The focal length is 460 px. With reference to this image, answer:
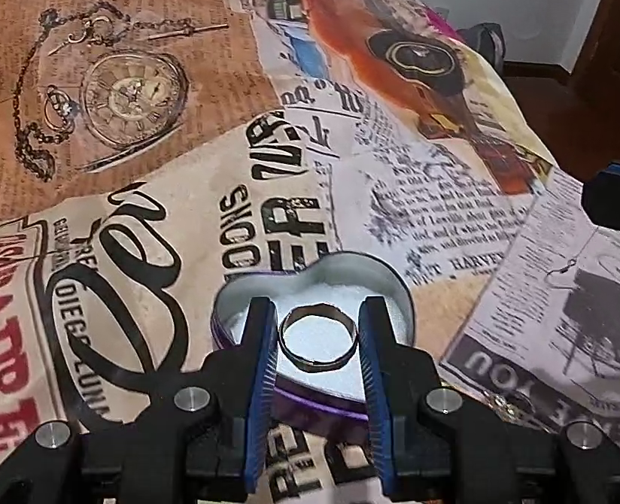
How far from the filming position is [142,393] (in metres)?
0.228

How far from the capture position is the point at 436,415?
0.077 meters

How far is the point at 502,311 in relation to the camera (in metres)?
0.272

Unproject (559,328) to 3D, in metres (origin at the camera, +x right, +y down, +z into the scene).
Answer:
(0.157, 0.053, 0.262)

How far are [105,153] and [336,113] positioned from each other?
0.247m

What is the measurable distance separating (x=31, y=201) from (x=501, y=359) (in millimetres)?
444

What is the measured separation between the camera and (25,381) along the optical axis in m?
0.205

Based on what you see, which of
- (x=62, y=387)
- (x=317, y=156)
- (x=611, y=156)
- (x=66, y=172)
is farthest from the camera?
(x=611, y=156)

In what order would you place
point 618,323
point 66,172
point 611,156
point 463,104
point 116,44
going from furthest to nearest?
point 611,156, point 463,104, point 116,44, point 66,172, point 618,323

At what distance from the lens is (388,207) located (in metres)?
0.327

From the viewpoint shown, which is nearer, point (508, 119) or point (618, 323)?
point (618, 323)

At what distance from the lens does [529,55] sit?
1.870 metres

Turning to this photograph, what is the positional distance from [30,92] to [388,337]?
19.74 inches

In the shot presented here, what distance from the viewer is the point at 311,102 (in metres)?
0.423

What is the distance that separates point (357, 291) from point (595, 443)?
0.188 meters

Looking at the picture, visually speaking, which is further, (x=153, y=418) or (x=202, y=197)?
(x=202, y=197)

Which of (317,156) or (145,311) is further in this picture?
(317,156)

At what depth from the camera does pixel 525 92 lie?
1819 mm

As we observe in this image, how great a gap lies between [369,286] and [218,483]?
18.8cm

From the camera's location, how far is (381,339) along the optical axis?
10.3 cm

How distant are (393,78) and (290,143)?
13.10 inches

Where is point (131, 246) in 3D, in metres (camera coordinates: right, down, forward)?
(-0.116, -0.002, 0.286)

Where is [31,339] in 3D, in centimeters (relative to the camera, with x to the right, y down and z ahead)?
(-15.2, 5.2, 21.8)
